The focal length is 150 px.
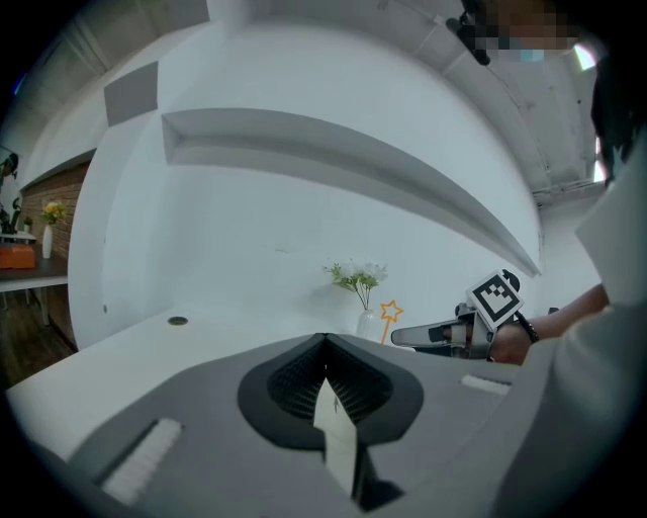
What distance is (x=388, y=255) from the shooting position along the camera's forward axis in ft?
2.016

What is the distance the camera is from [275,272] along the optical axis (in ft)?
1.695

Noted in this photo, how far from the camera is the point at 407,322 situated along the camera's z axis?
25.21 inches

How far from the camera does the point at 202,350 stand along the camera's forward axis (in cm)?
28.2

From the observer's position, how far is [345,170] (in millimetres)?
576

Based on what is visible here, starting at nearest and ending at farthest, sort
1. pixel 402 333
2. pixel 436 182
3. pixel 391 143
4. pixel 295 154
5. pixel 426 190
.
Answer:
pixel 402 333 → pixel 391 143 → pixel 295 154 → pixel 436 182 → pixel 426 190

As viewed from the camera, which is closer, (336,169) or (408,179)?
(336,169)

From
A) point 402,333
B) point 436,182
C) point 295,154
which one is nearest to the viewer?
point 402,333

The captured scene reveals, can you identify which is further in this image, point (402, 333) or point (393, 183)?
point (393, 183)

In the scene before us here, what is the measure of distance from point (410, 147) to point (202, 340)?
94.4cm

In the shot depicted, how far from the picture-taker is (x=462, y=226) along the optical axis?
2.447ft

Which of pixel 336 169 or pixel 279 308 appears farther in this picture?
pixel 336 169

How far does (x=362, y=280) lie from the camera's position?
0.441 metres

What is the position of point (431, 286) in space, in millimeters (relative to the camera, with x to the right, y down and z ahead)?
(549, 148, 673)

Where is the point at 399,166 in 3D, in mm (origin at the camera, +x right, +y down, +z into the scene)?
(327, -390, 554)

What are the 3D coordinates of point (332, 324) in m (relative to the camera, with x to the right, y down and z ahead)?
(0.035, 0.257, 0.559)

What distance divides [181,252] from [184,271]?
72mm

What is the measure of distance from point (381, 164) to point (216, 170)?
67.1cm

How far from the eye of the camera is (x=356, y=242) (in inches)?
22.92

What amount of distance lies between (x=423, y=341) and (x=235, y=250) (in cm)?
56.1

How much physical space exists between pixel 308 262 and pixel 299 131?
48.4 cm

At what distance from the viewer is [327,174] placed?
56.0 cm

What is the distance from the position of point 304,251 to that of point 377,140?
47.7 centimetres
